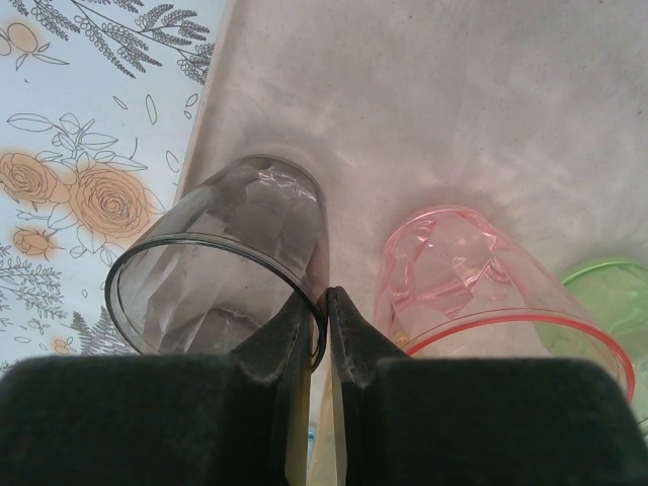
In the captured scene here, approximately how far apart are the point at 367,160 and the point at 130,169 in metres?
0.114

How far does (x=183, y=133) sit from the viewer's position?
0.597 feet

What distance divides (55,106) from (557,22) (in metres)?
0.214

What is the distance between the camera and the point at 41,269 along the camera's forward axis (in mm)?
227

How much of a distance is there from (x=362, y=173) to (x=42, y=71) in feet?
0.482

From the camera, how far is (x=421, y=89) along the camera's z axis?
0.541ft

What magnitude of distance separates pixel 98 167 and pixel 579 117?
0.724ft

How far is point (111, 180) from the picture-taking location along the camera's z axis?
196 mm

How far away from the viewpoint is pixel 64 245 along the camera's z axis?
0.713ft

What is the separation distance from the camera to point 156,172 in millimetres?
193

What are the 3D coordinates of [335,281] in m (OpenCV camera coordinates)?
(0.005, 0.022, 0.217)

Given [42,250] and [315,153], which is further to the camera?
[42,250]

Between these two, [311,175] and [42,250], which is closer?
[311,175]

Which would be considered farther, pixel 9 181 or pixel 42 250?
pixel 42 250

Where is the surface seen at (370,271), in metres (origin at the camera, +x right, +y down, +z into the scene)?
(0.024, 0.016, 0.213)

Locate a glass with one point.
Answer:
(218, 263)

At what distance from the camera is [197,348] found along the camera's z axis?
153 mm

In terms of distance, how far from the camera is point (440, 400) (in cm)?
3.7
